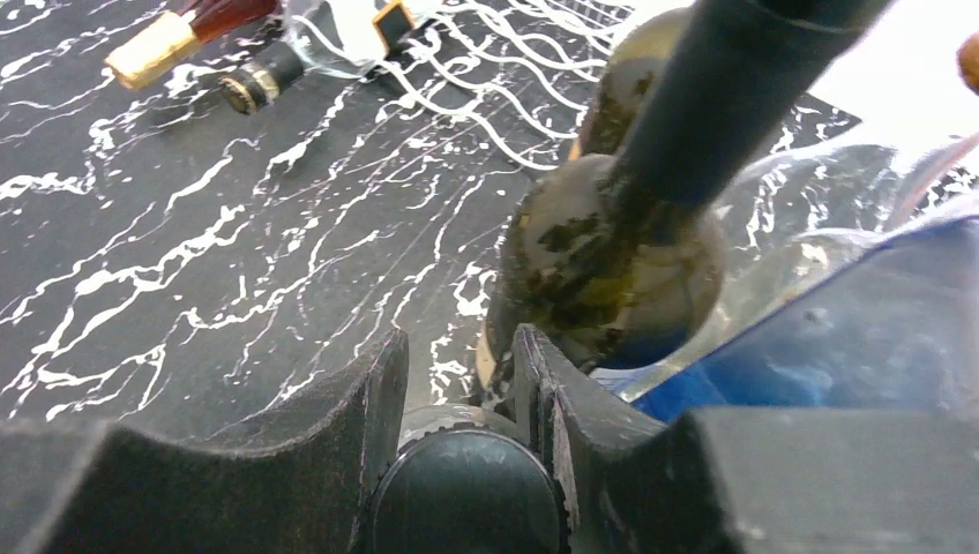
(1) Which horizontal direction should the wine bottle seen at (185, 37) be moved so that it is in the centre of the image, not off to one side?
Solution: Right.
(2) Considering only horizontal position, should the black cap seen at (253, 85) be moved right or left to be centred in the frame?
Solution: Right.
